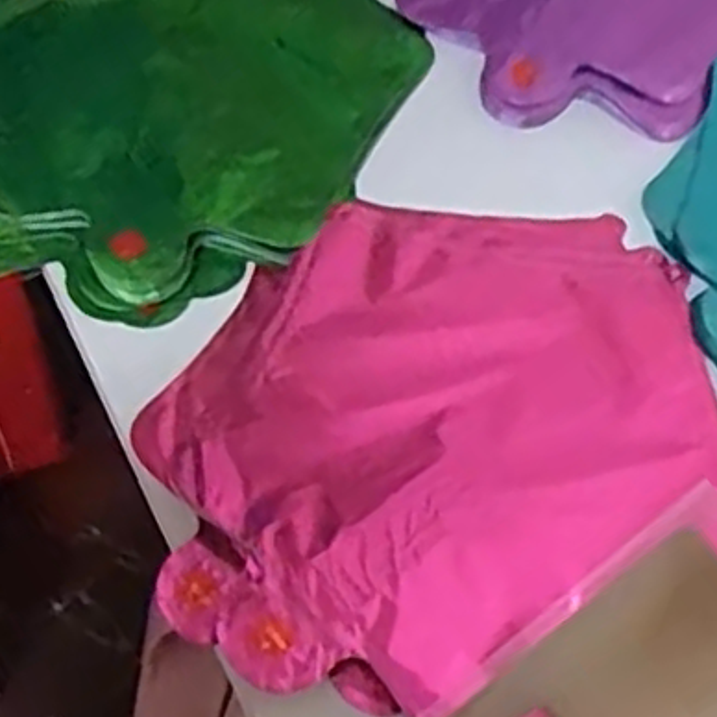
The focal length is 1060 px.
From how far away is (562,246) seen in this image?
20.88 inches

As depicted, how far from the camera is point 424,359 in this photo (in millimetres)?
473

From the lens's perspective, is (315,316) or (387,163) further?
(387,163)

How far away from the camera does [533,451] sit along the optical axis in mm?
456

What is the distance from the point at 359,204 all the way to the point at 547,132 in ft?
0.37

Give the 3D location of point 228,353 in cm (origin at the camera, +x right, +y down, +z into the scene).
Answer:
(-5.8, -0.2, 46.9)

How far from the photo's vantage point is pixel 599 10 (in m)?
0.60

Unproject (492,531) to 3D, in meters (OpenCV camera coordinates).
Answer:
(0.053, 0.070, 0.431)

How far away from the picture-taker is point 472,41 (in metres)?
0.59

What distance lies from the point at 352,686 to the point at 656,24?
0.40 metres

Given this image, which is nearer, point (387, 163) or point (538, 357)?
point (538, 357)

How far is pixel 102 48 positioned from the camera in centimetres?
55.6

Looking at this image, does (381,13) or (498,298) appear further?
(381,13)

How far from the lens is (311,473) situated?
0.44m

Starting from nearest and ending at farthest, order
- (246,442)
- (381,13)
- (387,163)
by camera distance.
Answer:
(246,442)
(387,163)
(381,13)

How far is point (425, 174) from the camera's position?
0.54 meters

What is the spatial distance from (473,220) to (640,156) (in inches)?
3.92

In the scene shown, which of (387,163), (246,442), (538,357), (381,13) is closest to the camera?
(246,442)

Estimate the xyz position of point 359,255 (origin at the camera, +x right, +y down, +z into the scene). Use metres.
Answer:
(-0.001, -0.047, 0.496)

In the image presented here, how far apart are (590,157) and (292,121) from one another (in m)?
0.15

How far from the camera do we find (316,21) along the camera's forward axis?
23.96 inches

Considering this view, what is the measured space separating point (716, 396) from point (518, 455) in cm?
9.7

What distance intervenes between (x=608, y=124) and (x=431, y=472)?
23.4 cm
